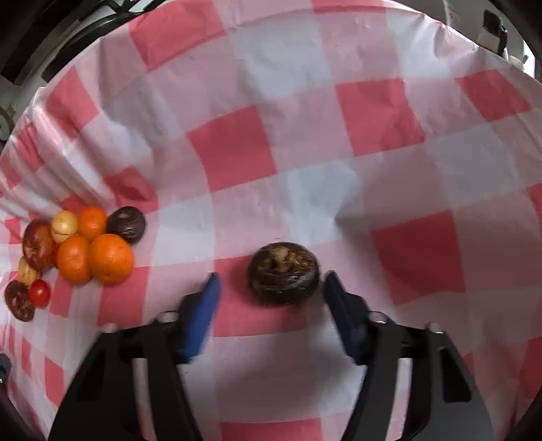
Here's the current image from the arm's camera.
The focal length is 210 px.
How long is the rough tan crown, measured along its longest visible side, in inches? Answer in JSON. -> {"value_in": 0.9}
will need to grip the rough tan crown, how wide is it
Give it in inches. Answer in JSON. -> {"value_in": 0.5}
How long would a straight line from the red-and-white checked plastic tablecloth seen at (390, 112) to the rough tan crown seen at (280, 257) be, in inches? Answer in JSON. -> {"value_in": 4.9}
